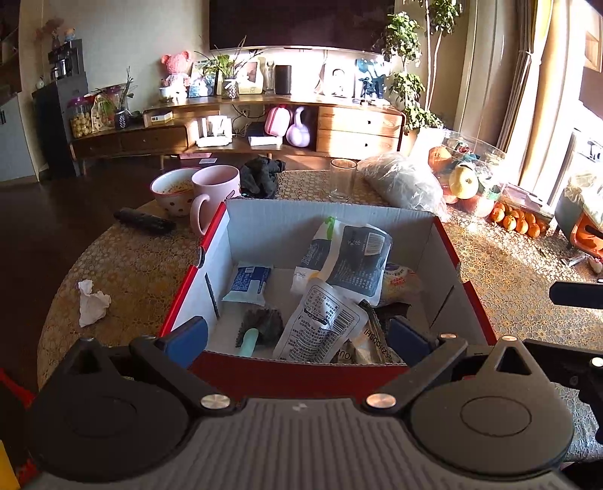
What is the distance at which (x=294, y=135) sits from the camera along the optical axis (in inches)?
65.08

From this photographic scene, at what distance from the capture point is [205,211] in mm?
426

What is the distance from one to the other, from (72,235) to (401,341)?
178.9 centimetres

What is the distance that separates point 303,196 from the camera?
578 mm

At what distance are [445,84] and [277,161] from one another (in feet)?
4.98

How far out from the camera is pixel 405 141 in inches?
61.34

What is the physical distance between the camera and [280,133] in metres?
1.68

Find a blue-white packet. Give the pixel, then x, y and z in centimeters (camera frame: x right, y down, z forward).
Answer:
(249, 283), at (-6.2, 4.0, 34.7)

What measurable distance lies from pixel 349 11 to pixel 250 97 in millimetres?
866

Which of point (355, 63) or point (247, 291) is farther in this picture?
point (355, 63)

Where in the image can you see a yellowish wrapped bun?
(400,283)

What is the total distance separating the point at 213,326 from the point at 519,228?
0.66 m

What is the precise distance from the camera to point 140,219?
1.561ft

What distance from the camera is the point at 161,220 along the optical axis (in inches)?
18.59

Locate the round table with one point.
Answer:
(132, 264)

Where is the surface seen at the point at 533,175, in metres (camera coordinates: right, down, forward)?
(1.441, -0.463, 1.241)

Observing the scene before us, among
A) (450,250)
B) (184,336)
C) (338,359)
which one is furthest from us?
(450,250)

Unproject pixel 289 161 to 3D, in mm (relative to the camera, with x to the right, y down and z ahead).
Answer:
(-61, -589, 1795)

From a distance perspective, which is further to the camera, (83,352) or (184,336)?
(184,336)

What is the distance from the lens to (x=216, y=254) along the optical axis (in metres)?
0.32
